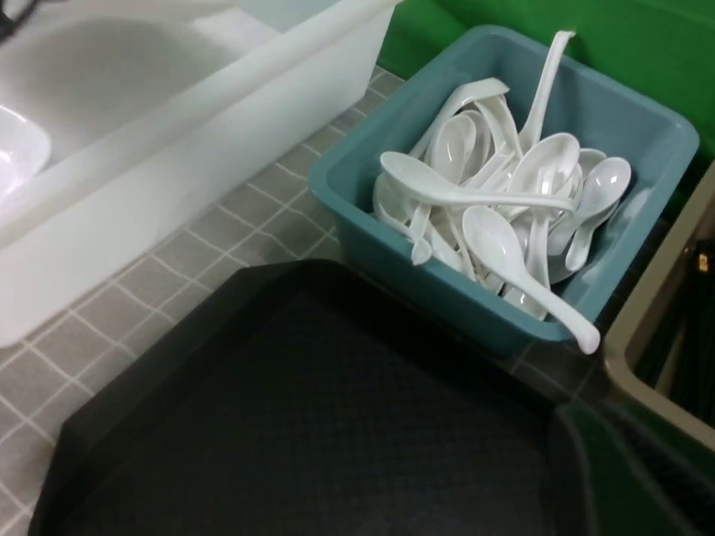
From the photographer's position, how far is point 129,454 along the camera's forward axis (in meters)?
0.444

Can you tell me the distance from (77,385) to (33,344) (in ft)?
0.164

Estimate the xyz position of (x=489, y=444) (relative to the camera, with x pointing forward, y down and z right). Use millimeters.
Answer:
(487, 127, 95)

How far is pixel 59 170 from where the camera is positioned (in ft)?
1.328

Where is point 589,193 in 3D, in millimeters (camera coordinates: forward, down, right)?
(632, -69, 215)

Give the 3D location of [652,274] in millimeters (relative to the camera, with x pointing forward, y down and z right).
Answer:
(494, 5, 214)

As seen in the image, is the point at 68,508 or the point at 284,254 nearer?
the point at 68,508

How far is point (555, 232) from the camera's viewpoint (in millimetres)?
562

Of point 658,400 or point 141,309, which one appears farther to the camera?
point 141,309

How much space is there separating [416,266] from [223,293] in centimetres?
14.6

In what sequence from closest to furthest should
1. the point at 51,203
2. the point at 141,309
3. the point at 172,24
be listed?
1. the point at 51,203
2. the point at 141,309
3. the point at 172,24

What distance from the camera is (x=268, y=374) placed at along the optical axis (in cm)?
49.6

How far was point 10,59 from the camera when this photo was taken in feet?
2.245

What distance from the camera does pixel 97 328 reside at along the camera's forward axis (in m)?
0.504

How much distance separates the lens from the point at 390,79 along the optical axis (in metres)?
0.745

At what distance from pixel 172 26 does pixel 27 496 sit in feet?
1.739

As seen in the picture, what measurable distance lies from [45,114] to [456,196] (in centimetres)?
39.7

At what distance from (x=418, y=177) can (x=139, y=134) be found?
21.9 cm

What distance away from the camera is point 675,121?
24.15 inches

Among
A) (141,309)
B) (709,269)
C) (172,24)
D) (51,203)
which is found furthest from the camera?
(172,24)

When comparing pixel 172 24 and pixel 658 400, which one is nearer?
pixel 658 400

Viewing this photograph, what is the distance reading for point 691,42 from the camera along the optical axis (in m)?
0.585

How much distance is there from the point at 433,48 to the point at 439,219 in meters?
0.260
